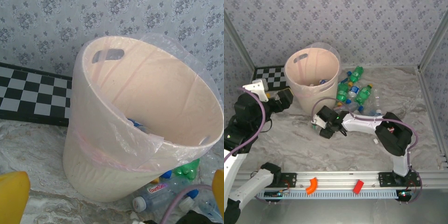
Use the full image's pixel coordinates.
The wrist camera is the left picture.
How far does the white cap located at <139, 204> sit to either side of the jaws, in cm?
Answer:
Right 4.8 cm.
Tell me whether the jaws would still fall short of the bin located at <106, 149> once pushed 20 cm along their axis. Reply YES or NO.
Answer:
NO.
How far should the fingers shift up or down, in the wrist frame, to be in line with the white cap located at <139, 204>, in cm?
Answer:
Down 30.7 cm.
